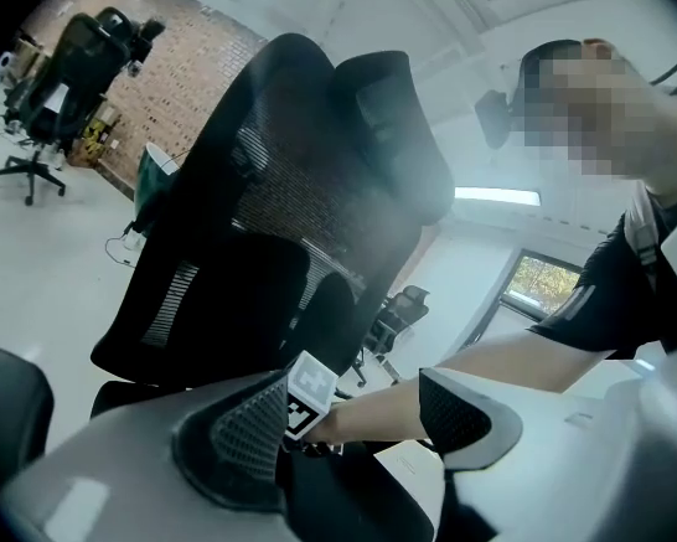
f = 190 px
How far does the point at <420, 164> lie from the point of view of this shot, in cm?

About 33.2 centimeters from the camera.

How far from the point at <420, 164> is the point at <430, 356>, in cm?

That's roughly 243.8 centimeters.

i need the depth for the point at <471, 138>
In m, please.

Its depth is about 1.575 meters.

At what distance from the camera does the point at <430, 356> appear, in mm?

Approximately 2101 millimeters.

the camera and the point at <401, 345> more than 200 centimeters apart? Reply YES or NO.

YES.

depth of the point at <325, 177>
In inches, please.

Looks like 10.6 inches.

